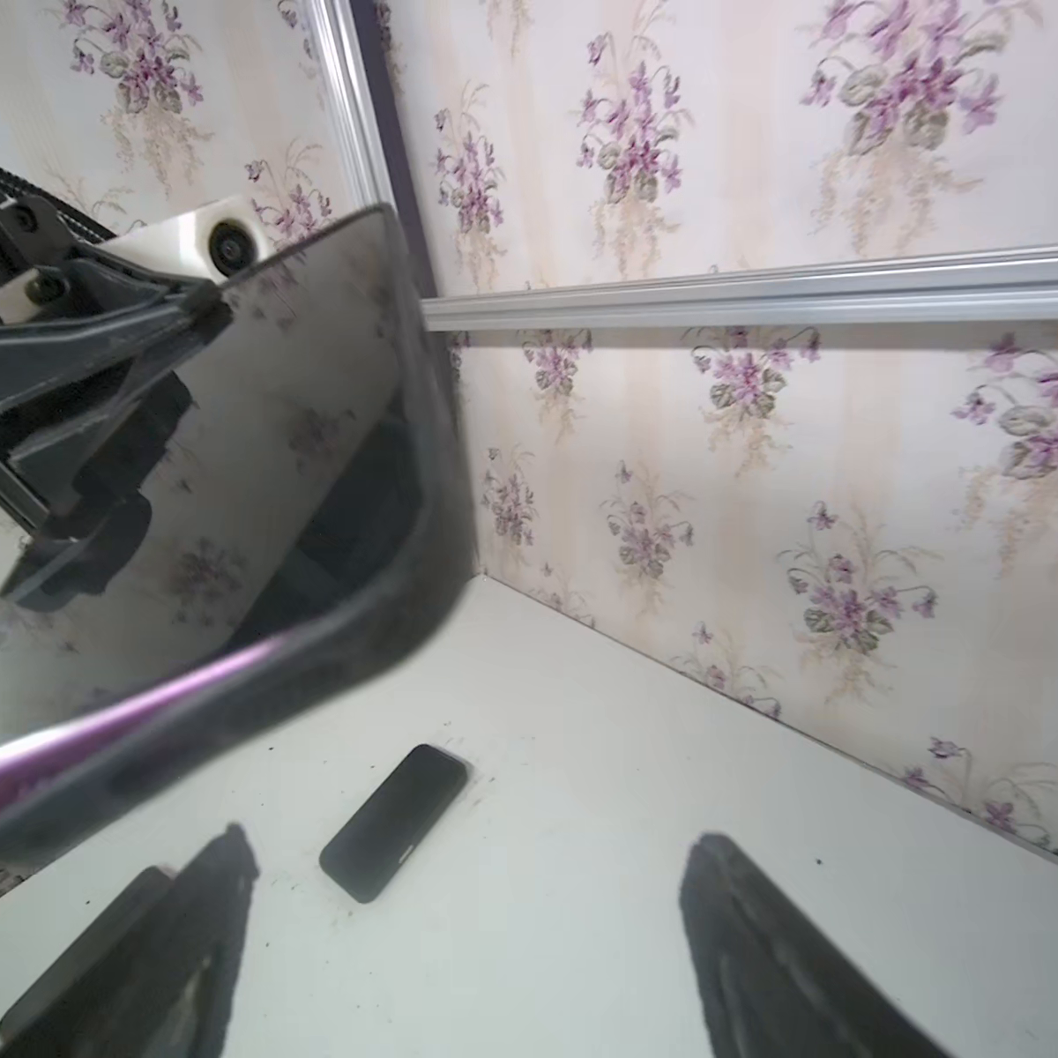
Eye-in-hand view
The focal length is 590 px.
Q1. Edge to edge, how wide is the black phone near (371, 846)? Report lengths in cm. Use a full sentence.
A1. The true width of the black phone near (371, 846) is 6.7 cm.

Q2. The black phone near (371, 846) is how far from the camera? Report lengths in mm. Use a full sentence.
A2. Looking through the camera, the black phone near (371, 846) is about 553 mm away.

